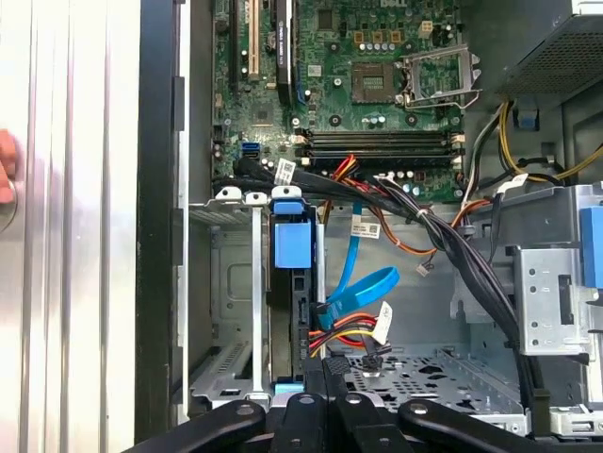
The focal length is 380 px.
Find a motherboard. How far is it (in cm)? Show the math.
Location: (323, 80)
Opposite edges: (213, 98), (461, 101)
Span in pixels = √((461 - 213)² + (101 - 98)²) = 248 px
Physical span ≈ 23.9 cm
Depth = focal length × physical span / span in pixels = 380 × 23.9 / 248 = 36.6 cm
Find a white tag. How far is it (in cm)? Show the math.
Location: (386, 313)
Opposite edges: (378, 342), (387, 303)
Span in pixels = √((387 - 378)² + (342 - 303)²) = 40 px
Physical span ≈ 2.5 cm
Depth = focal length × physical span / span in pixels = 380 × 2.5 / 40 = 23.8 cm
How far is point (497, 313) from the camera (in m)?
0.243
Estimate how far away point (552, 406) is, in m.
0.226
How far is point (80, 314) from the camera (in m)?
0.376
